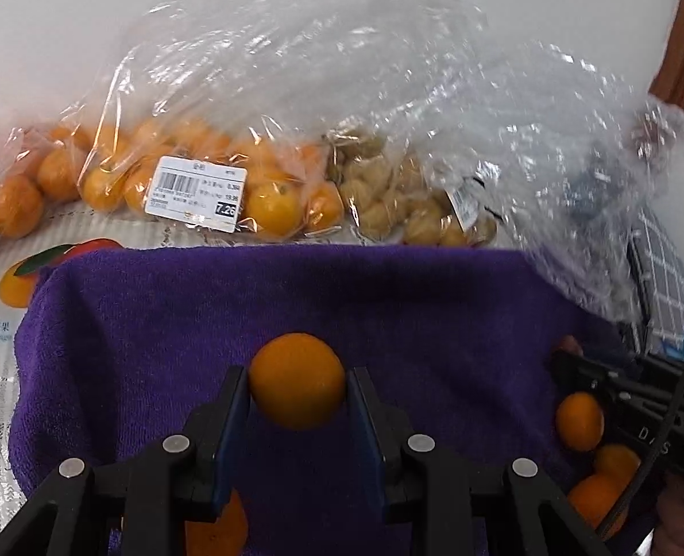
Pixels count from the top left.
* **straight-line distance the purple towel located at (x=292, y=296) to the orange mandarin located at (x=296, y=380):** 6.0 cm.
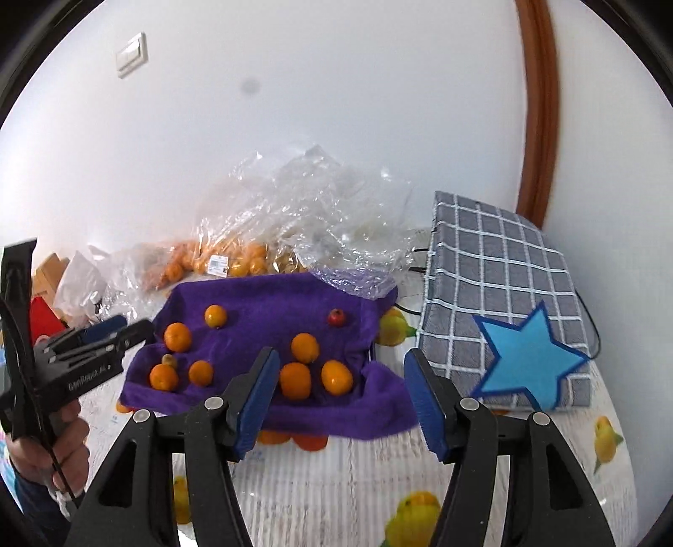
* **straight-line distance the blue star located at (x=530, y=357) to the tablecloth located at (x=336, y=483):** 24.8 cm.
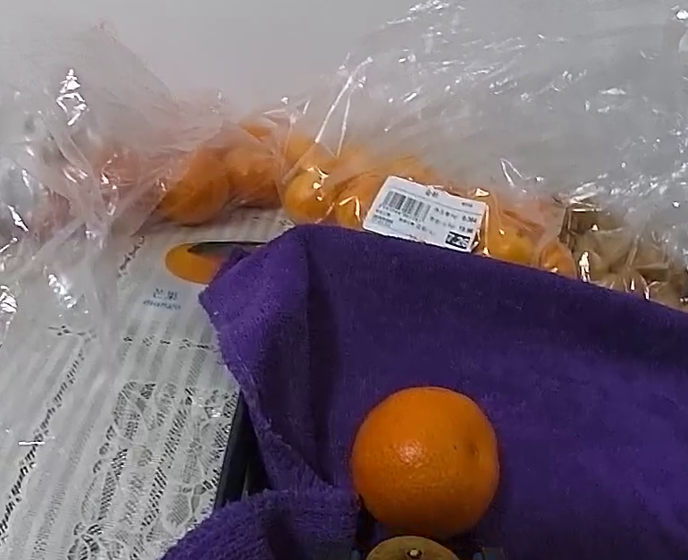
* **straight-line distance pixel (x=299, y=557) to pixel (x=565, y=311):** 16.5 cm.
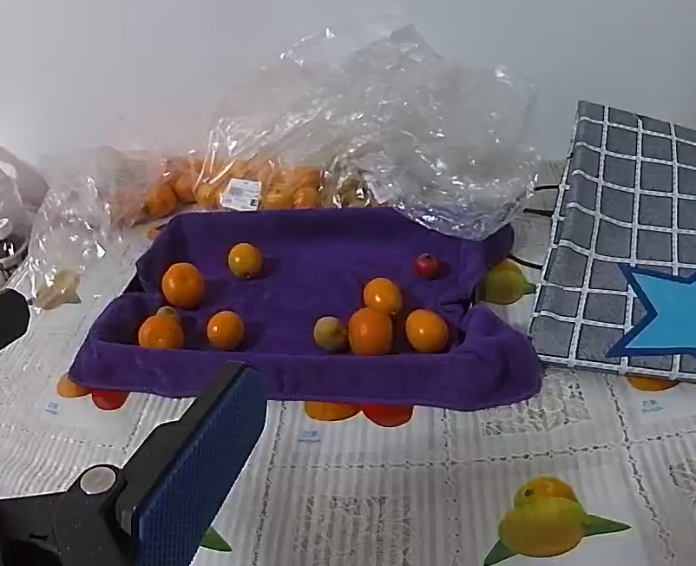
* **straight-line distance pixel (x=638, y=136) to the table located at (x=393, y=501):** 43.9 cm.
